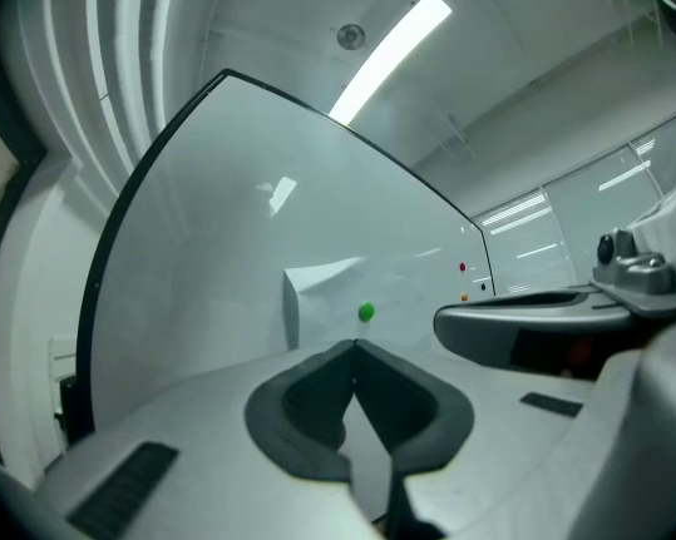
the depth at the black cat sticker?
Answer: I'd need a view that shows the black cat sticker, and this one doesn't.
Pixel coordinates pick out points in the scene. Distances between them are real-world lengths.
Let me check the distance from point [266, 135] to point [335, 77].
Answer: 176.7 cm
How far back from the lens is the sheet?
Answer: 25.6 cm
